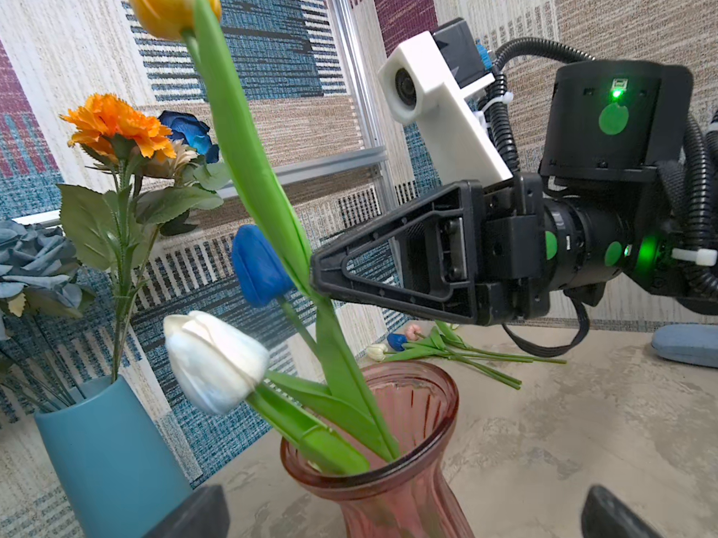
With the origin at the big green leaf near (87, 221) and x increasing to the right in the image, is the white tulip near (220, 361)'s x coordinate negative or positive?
positive

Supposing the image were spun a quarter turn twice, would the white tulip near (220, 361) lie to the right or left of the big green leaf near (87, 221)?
left

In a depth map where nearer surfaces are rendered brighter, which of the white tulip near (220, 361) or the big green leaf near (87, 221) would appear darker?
the big green leaf

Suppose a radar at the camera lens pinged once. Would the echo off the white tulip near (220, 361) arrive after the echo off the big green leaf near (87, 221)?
no

